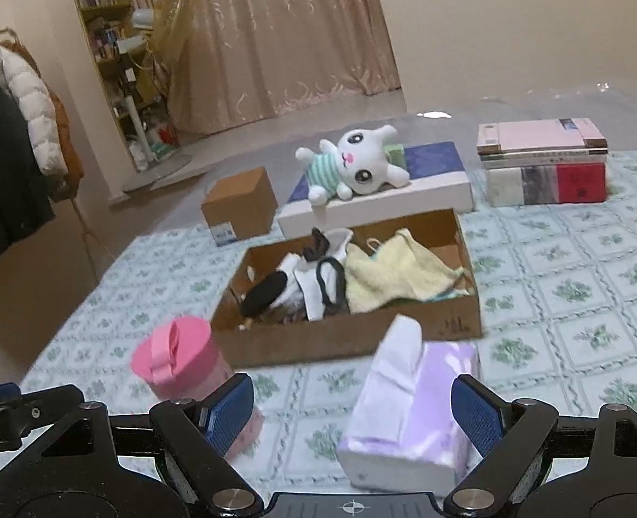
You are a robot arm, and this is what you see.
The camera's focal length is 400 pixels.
Given the purple tissue pack at column 411, row 410 and the flat white box at column 381, row 205, return the one closer to the camera.

Measured from the camera, the closer of the purple tissue pack at column 411, row 410 and the flat white box at column 381, row 205 is the purple tissue pack.

Tell me the distance from the camera to the open cardboard tray at column 354, row 336.

The depth of the open cardboard tray at column 354, row 336 is 46.3 cm.

Judging by depth only, is the bed at column 626, row 320 nearer to the viewer than the white plush rabbit at column 354, row 167? Answer yes or no.

yes

Between the purple tissue pack at column 411, row 410 and the yellow cloth at column 397, row 271, what's the distance?

The Euclidean distance from the purple tissue pack at column 411, row 410 to the yellow cloth at column 397, row 271 measures 22.0 cm.

For this image, is the small brown carton at column 238, row 205 less than 200 cm away from the camera? Answer yes or no.

yes

